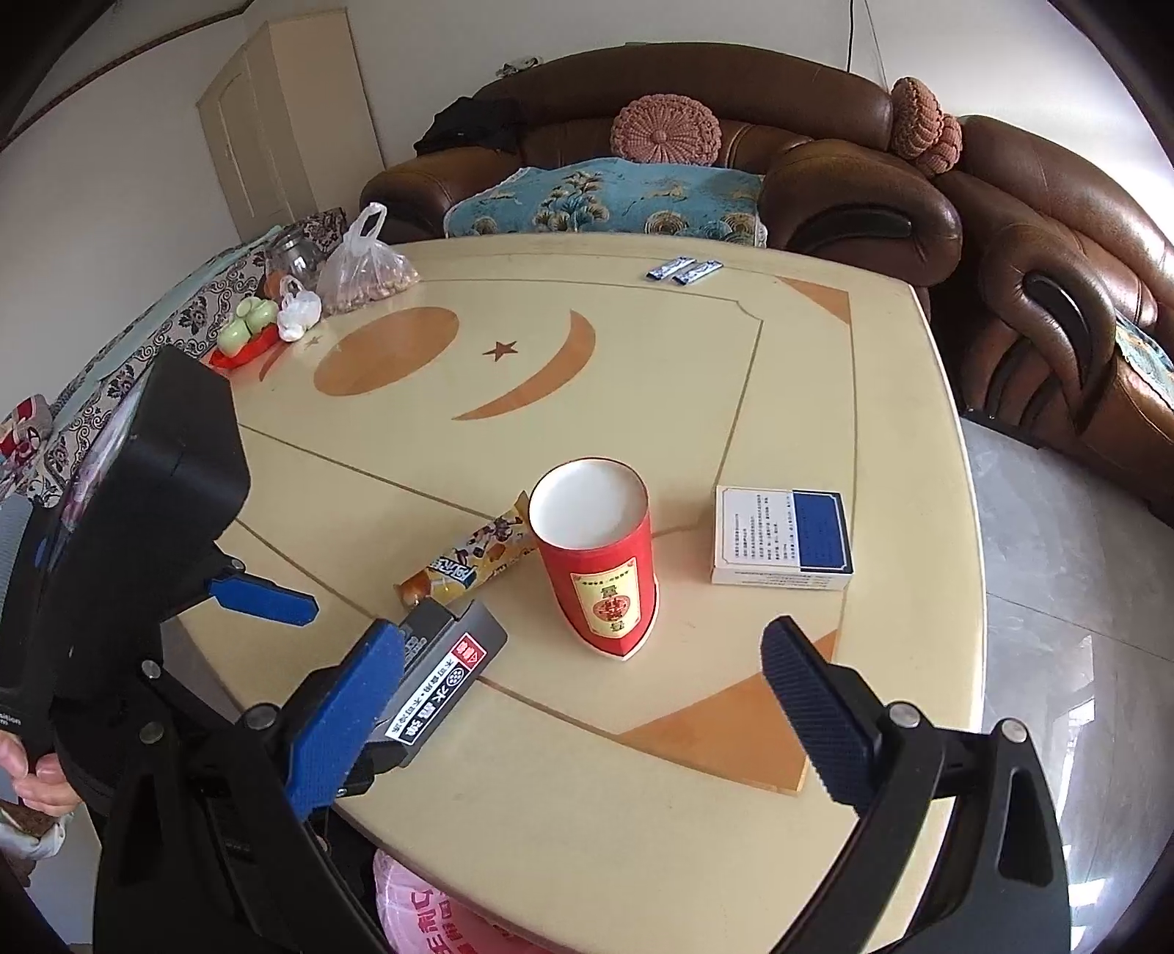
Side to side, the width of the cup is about 4.7 cm.
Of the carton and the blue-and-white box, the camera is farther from the blue-and-white box.
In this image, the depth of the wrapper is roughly 25.6 cm.
